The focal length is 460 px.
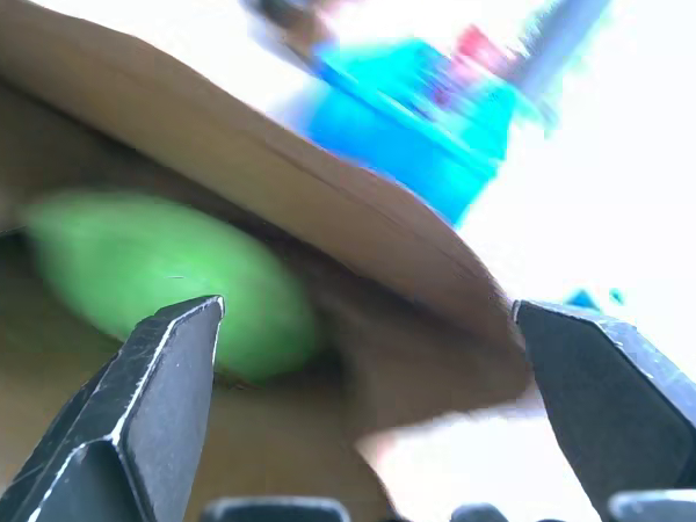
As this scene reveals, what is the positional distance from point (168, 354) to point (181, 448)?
0.054 ft

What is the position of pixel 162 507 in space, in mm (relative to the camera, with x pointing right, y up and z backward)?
(-27, -36, -65)

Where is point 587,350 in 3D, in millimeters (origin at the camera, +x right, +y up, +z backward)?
(41, -15, -79)

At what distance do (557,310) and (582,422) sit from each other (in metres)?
0.021

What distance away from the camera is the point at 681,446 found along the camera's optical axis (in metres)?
0.061

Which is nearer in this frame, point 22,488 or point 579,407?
point 22,488

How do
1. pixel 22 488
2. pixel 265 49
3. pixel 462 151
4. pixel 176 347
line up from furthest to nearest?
pixel 265 49 → pixel 462 151 → pixel 176 347 → pixel 22 488

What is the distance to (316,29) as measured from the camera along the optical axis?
522 millimetres

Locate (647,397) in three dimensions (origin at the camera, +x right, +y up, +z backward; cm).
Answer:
(4.3, -2.0, -6.6)

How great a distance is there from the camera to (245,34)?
567 millimetres

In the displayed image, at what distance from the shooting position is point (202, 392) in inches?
3.40

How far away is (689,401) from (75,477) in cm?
7.9

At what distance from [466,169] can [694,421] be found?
304 millimetres

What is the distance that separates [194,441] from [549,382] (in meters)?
0.069

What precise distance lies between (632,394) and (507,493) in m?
0.175

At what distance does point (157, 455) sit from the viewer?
6.4 cm

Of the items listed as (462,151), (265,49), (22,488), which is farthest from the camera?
(265,49)

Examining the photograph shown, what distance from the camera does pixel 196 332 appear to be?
8.4 centimetres

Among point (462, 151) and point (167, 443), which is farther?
point (462, 151)

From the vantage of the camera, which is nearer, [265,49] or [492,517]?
[492,517]

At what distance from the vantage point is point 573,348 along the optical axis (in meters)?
0.083

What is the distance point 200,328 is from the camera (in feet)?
0.282

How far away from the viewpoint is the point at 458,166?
0.347 metres
